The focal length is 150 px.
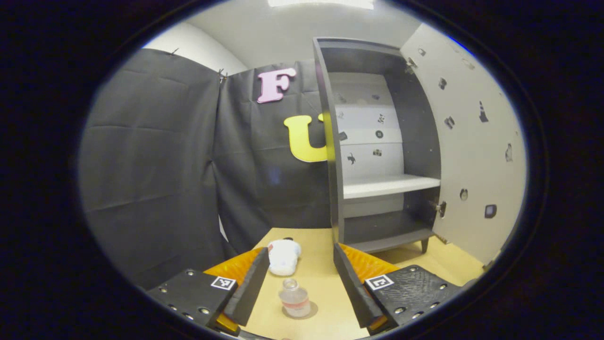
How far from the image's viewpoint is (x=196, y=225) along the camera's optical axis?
67.3 centimetres

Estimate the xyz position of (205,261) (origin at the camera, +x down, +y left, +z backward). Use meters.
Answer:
(0.631, 0.593, -0.642)

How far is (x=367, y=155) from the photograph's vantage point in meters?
0.659

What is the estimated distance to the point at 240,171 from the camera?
34.86 inches

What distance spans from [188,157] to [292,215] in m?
0.747

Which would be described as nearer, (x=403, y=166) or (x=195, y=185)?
(x=403, y=166)

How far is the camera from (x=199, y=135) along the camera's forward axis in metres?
0.783

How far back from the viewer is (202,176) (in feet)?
2.583

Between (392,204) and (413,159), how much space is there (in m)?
0.267

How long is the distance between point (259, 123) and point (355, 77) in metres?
0.657

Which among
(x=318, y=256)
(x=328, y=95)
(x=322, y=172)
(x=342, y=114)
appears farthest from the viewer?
(x=322, y=172)

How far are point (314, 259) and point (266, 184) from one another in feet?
1.818

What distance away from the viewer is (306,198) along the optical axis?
86.4cm

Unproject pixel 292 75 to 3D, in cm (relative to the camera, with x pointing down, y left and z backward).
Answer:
(-79.4, 5.9, -87.1)

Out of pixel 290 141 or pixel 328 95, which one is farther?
pixel 290 141

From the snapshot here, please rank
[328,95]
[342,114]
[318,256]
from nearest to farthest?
1. [328,95]
2. [318,256]
3. [342,114]

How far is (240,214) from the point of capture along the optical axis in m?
0.910

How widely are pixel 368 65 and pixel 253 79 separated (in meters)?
0.814

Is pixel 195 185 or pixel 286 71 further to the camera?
pixel 286 71

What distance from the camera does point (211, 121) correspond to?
87.5 cm

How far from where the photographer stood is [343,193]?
0.390m

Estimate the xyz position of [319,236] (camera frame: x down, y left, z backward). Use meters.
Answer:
(0.397, -0.102, -0.753)

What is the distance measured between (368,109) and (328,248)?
0.784 metres
